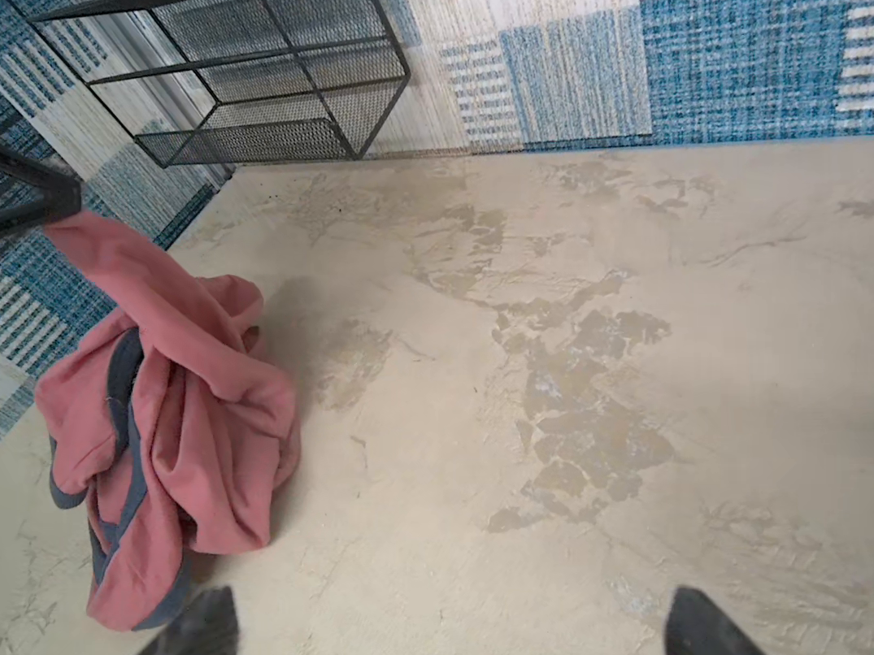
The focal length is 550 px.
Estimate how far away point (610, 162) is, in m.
0.49
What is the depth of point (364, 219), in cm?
59.1
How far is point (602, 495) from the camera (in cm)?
31.7
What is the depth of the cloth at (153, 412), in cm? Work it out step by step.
Physical size ≈ 16.4 cm
Opposite edges: (48, 432), (292, 388)
Size in the image = √((292 - 48)² + (432 - 388)²) = 248 px
Depth = focal length × physical size / size in the image = 550 × 16.4 / 248 = 36.4 cm
